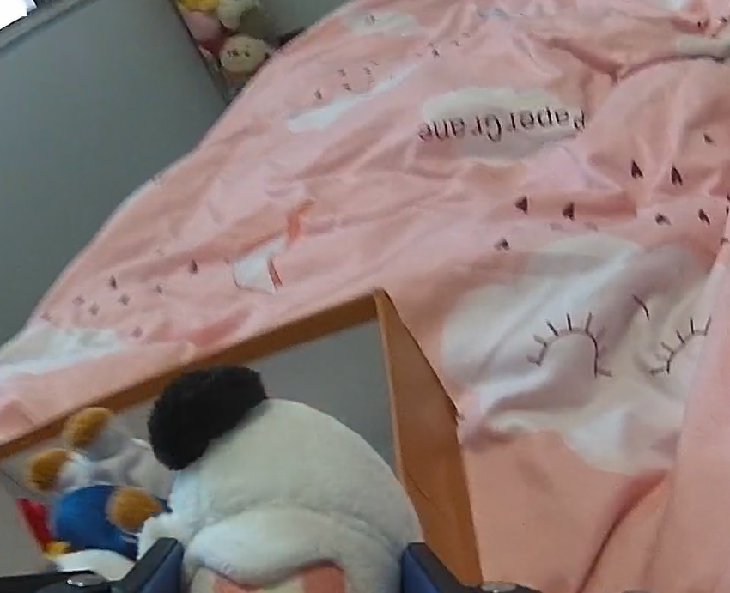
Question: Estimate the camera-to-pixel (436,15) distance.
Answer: Somewhere near 113.3 cm.

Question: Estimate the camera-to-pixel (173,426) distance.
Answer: Somewhere near 14.9 cm.

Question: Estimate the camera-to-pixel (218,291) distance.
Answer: Somewhere near 60.8 cm.

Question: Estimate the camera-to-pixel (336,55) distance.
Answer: Somewhere near 105.0 cm.

